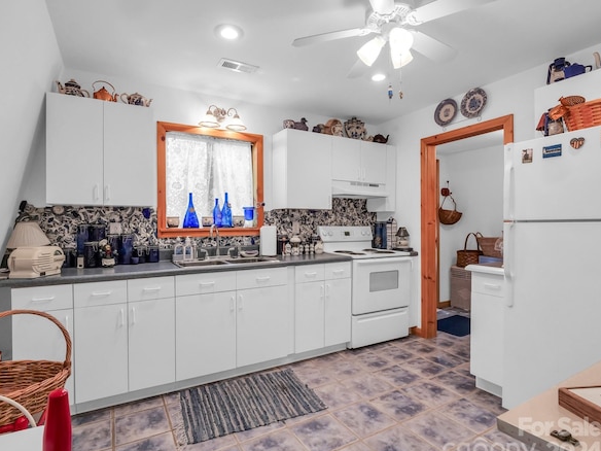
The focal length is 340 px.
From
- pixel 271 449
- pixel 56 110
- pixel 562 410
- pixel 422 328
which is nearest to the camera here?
pixel 562 410

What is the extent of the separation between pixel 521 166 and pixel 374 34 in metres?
1.27

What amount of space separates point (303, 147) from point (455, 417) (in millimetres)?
2594

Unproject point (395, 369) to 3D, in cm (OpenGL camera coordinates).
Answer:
(82, -125, -293)

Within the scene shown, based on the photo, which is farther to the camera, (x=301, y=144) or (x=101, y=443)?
(x=301, y=144)

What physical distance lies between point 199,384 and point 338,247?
2089 millimetres

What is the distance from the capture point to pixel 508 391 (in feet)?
7.32

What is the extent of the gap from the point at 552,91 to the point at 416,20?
1500 millimetres

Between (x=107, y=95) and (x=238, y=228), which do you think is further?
(x=238, y=228)

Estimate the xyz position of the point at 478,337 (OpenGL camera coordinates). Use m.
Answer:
(1.36, -0.86, -2.61)

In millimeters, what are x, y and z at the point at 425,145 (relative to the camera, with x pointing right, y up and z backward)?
(1369, 872, -3742)

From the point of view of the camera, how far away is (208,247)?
3212 millimetres

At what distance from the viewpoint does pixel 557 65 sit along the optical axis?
2542 millimetres

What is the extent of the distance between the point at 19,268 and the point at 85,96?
54.3 inches

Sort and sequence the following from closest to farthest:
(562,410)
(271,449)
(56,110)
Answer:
1. (562,410)
2. (271,449)
3. (56,110)

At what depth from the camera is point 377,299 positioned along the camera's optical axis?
11.4ft

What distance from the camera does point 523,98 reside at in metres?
2.87

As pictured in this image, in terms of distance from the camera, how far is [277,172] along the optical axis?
3.52m

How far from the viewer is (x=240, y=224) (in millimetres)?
3421

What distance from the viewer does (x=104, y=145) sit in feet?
8.31

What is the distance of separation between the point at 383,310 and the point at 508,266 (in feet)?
5.02

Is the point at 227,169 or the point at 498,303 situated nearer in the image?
the point at 498,303

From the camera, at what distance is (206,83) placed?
3015mm
